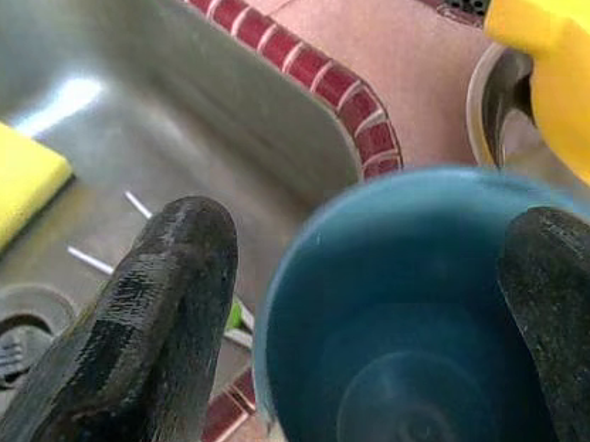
How far from the camera would you say the spot at 334,220 is in inches? Just the number.
Answer:
5.0
whats closer to the camera the spot at 17,160 or the spot at 282,125
Answer:
spot at 282,125
Where along the depth axis is the spot at 438,242, counting from the camera in inches? Just the number.
Answer:
5.6
the depth at the spot at 273,3 in inches? Just the number.
Answer:
11.6
